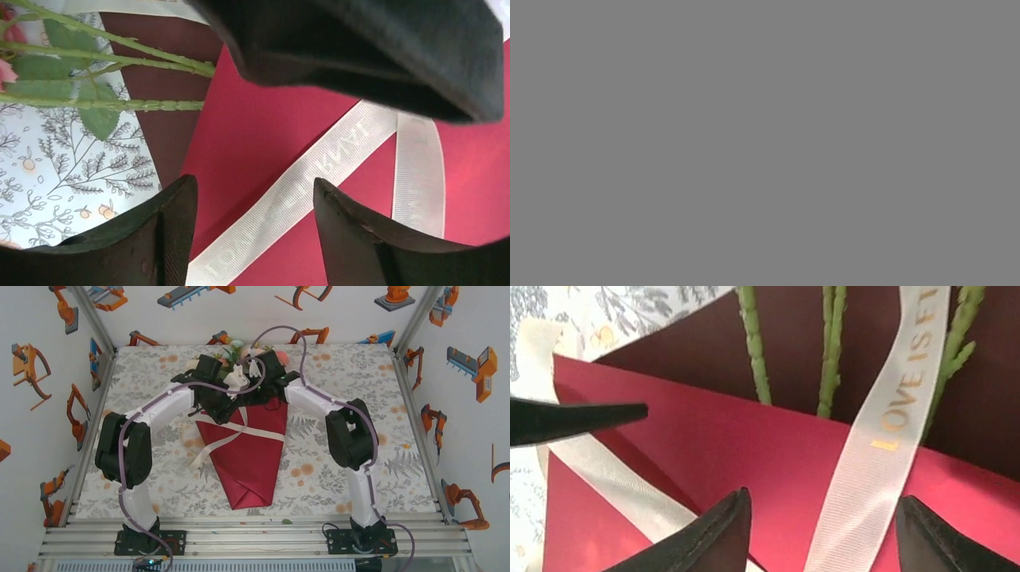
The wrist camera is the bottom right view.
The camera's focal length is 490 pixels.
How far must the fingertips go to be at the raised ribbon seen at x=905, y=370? Something like 6.3 centimetres.
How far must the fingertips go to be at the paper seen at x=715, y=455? Something like 6.1 centimetres.
